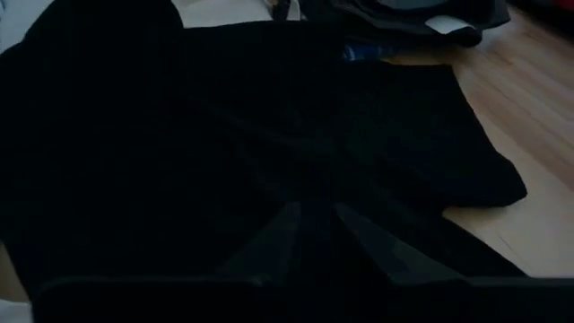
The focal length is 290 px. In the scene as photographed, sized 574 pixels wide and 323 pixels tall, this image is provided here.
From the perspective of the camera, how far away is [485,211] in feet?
0.752

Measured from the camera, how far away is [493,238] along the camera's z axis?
0.214 meters

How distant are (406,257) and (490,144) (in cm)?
26.7

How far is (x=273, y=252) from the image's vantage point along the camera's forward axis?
0.066m

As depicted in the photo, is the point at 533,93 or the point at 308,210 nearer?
the point at 308,210

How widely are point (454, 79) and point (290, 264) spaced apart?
35.4 centimetres

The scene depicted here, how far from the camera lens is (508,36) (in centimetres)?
42.2

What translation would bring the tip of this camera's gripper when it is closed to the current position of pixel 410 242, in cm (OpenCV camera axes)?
(7.4, 3.7, 9.1)

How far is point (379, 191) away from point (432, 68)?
206mm

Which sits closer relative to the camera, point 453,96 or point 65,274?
point 65,274

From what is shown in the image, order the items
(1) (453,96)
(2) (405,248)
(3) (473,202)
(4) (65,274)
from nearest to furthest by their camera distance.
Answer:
(2) (405,248) → (4) (65,274) → (3) (473,202) → (1) (453,96)

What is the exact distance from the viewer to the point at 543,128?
296 millimetres

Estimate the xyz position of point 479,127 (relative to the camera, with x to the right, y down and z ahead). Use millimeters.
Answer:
(188, -34, 284)

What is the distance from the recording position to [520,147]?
0.276 meters

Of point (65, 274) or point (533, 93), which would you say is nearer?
point (65, 274)

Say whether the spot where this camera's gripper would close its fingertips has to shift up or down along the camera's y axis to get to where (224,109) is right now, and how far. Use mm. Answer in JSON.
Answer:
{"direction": "up", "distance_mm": 68}

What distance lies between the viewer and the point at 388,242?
7.2cm

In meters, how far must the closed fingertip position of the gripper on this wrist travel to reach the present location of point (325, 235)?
0.096

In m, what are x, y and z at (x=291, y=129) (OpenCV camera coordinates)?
(0.003, -0.030, 0.264)

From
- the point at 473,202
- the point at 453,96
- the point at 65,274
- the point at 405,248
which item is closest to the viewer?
the point at 405,248

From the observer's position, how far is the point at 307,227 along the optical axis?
8.01 inches

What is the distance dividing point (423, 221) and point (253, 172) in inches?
5.21

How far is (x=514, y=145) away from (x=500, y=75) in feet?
0.418

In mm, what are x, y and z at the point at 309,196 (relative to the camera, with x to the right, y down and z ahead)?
(17, 26, 222)

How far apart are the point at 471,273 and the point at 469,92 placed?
8.86 inches

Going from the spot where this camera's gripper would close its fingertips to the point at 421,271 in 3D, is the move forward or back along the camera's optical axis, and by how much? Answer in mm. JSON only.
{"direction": "back", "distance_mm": 51}

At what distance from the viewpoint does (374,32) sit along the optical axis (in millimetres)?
321
